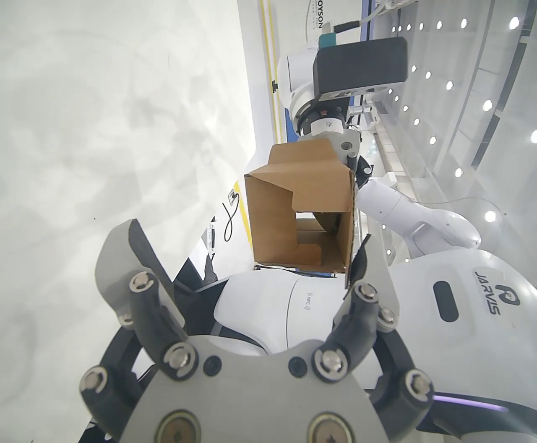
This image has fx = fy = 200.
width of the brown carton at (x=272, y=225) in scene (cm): 8
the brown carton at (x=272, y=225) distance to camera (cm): 17
